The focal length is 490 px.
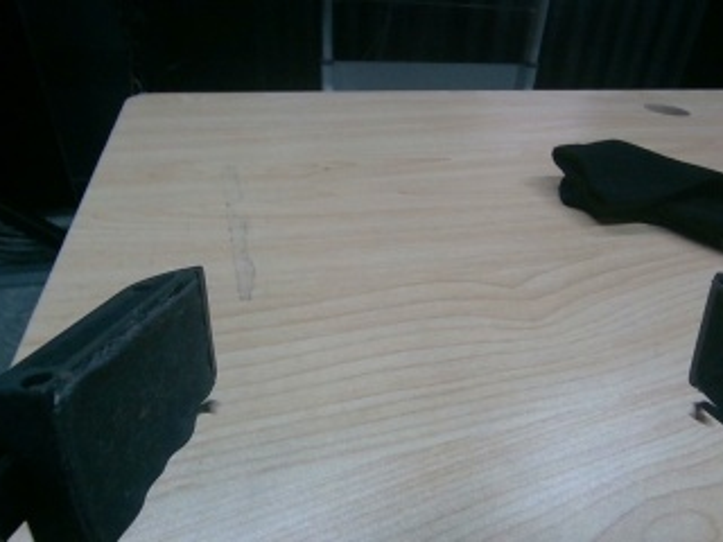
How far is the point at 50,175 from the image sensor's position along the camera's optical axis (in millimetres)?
1503

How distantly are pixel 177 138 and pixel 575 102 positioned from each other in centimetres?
41.6

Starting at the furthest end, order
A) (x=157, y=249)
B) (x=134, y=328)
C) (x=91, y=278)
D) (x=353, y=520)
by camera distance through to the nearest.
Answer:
(x=157, y=249)
(x=91, y=278)
(x=353, y=520)
(x=134, y=328)

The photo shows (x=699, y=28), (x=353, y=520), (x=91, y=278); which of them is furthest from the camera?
(x=699, y=28)

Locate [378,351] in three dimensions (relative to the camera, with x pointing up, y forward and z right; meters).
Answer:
(-0.031, 0.189, 0.007)

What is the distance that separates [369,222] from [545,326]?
0.380 feet

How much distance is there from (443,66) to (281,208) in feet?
5.390

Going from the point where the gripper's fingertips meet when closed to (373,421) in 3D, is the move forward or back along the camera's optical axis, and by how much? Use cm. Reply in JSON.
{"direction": "forward", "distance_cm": 4.9}

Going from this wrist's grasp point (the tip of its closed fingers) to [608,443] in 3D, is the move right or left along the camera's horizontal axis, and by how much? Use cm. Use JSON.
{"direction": "right", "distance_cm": 6.1}

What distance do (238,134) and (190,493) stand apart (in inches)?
12.20

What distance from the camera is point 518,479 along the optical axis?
0.469ft

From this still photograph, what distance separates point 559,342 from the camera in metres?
0.194

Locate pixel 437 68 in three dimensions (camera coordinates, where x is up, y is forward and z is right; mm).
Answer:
(722, 1732, 273)

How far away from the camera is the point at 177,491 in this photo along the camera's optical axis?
0.462 feet

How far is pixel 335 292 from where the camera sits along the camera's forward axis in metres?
0.220

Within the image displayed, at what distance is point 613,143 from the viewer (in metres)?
0.312

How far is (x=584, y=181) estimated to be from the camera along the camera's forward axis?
290 millimetres

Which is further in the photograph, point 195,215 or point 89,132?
point 89,132

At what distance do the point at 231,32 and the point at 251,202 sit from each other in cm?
145.1

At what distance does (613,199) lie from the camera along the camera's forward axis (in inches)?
10.70

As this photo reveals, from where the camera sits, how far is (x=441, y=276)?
233 mm

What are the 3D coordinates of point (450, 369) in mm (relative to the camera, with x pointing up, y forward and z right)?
(-37, 182, 34)

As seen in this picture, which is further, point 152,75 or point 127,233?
point 152,75

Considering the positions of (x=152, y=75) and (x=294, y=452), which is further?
(x=152, y=75)

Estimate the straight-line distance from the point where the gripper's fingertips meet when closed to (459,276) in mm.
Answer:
125

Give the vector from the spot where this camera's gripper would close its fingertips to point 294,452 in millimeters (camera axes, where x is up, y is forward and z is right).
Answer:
(-48, 39, -40)

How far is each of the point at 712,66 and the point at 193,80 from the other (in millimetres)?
1626
